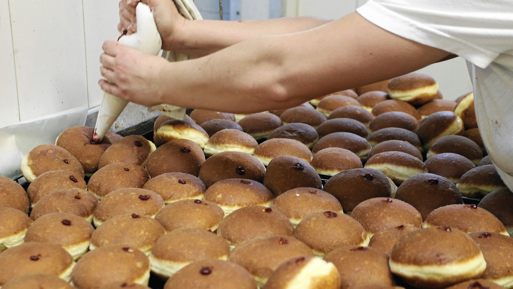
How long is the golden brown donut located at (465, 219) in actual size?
95 mm.
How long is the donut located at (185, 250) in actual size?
87 mm.
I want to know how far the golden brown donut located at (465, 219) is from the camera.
909 mm.
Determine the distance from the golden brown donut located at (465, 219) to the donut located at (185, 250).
349 mm.
